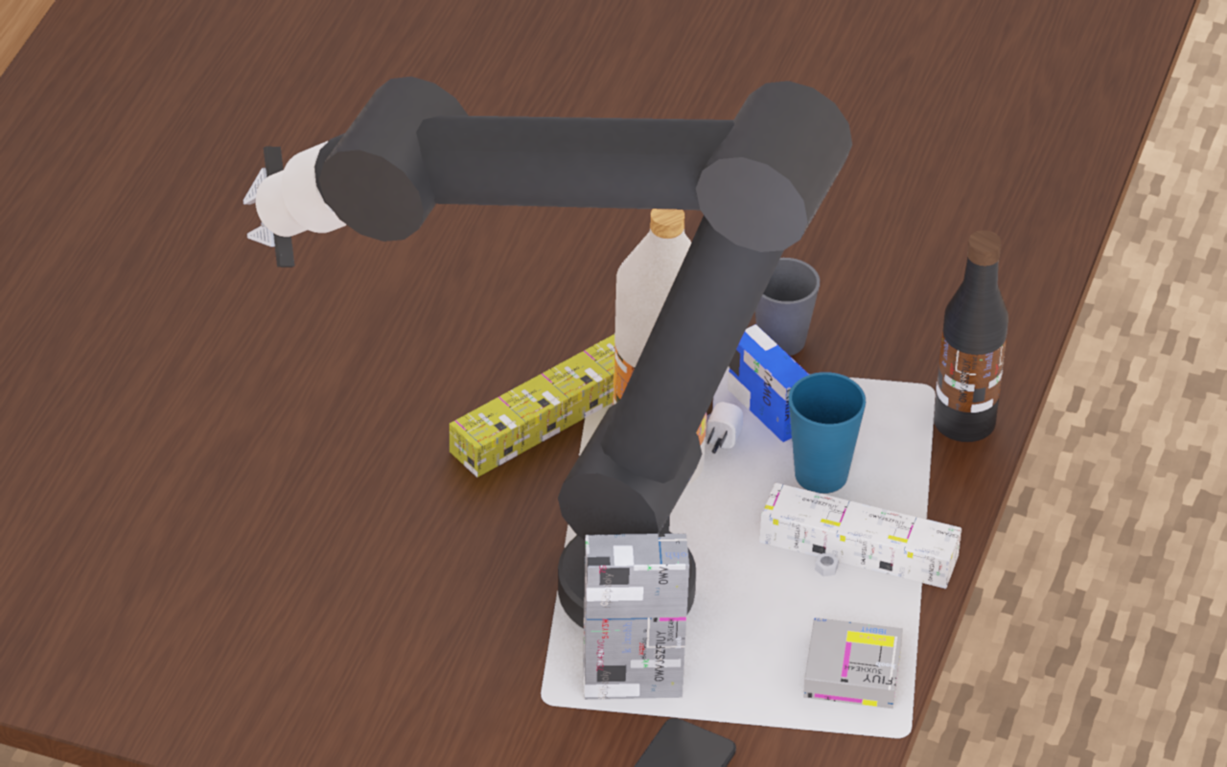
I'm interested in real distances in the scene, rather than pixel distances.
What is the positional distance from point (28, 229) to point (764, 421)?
0.78m

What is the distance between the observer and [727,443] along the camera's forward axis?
3851 millimetres

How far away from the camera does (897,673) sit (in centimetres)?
365.3

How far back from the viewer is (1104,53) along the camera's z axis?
14.110 ft

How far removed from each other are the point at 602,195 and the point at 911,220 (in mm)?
829

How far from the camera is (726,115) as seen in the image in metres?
4.21

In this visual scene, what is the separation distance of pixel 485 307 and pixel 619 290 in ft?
1.14

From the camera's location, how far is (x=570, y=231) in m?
4.08

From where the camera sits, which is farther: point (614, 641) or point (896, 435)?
point (896, 435)

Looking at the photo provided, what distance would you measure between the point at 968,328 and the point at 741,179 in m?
0.58

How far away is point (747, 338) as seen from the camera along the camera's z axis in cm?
386.6

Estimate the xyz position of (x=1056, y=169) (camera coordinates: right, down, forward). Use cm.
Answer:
(45.5, -22.0, 416.3)

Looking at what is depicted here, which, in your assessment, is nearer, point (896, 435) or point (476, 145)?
point (476, 145)

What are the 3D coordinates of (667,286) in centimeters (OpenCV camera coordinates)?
(4.9, -8.8, 364.7)

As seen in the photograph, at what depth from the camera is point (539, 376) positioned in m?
3.87

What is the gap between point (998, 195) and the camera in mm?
4132

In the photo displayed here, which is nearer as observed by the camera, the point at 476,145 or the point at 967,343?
the point at 476,145
